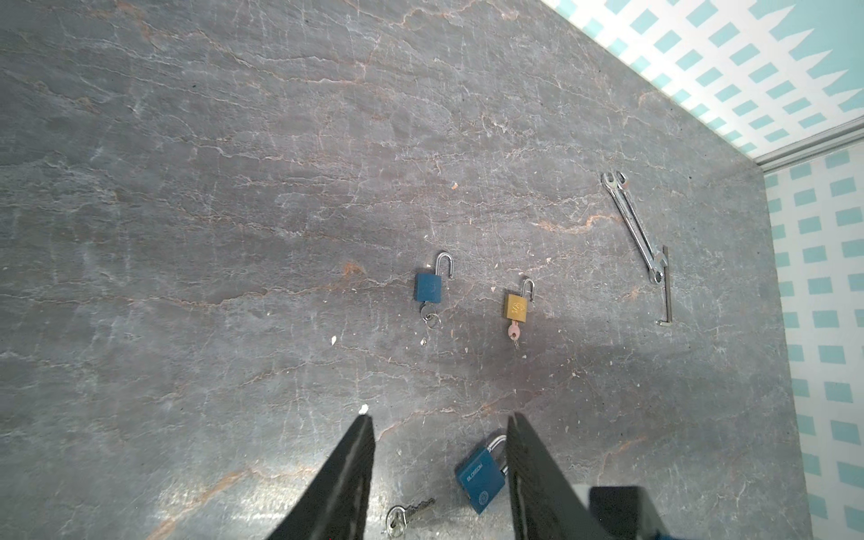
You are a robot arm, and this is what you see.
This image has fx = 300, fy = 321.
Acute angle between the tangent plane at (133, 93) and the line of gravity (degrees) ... 90
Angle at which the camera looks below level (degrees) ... 65
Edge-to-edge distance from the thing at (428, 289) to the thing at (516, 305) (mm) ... 68
